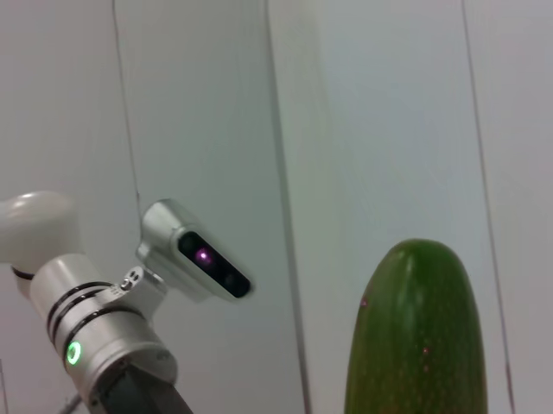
[request] Please report the distance between the lens and the surface at (111, 210).
[reply] That's 4.3 feet.
[request] The surface at (426, 226) closer than 3 feet to the lens? (Y/N)
[reply] Y
[request] How far from the camera would you say the surface at (318, 39) is?
[reply] 2.7 feet.
[request] Give me the depth of the surface at (165, 132).
[reply] Its depth is about 4.3 feet.
[request] How far from the camera would you say the surface at (236, 325) is?
[reply] I'd estimate 4.4 feet.
[request] Tell me if the surface at (257, 45) is beyond 7 feet from the camera. (Y/N)
[reply] N
